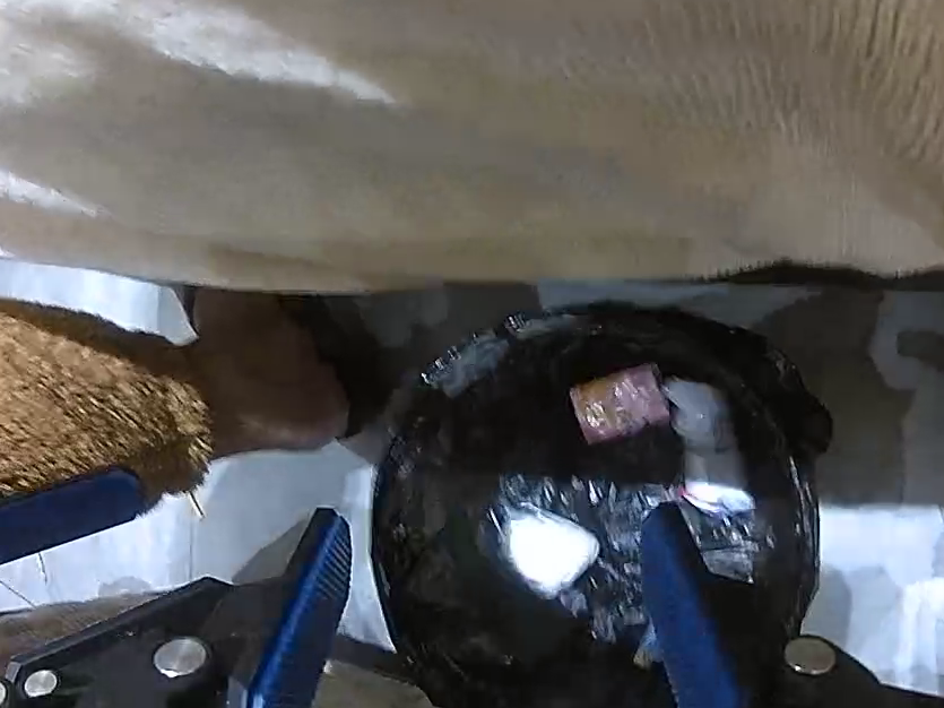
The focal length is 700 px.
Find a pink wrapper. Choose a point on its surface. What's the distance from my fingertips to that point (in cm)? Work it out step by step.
Where the fingertips would meet: pixel (495, 547), depth ~ 12.9 cm
Pink wrapper: pixel (617, 405), depth ~ 46.1 cm
Forward = object depth - fingertip depth = 46.1 - 12.9 = 33.2 cm
Right of the fingertips ~ 8.5 cm
Down from the fingertips ~ -0.3 cm
Total distance = sqrt(forward**2 + right**2 + down**2) = sqrt(33.2**2 + 8.5**2 + (-0.3)**2) = 34.3 cm
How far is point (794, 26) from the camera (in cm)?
6.4
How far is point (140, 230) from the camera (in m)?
0.159
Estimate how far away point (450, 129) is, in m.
0.103
